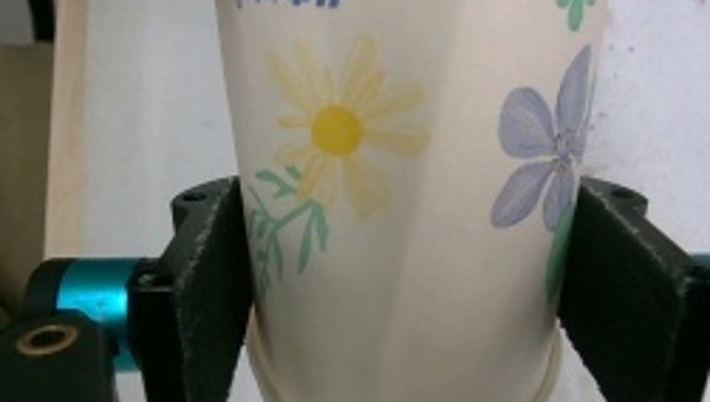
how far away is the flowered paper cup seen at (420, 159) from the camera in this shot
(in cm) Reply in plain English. The camera is separated from the flowered paper cup seen at (420, 159) by 8.3cm.
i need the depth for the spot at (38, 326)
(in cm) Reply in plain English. The photo places the spot at (38, 326) at a depth of 7.3cm.
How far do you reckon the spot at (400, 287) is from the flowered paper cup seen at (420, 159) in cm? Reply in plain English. distance from the spot at (400, 287) to the flowered paper cup seen at (420, 159) is roughly 1.9cm
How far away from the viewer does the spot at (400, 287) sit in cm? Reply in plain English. The depth of the spot at (400, 287) is 8.9cm.
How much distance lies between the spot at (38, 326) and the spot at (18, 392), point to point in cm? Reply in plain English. Between the spot at (38, 326) and the spot at (18, 392), the distance is 1.3cm.
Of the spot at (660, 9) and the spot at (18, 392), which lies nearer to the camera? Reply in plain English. Between the spot at (18, 392) and the spot at (660, 9), the nearer to the camera turns out to be the spot at (18, 392).
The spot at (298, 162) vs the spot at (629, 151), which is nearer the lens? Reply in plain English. The spot at (298, 162) and the spot at (629, 151) differ in depth, and the closer of them is the spot at (298, 162).
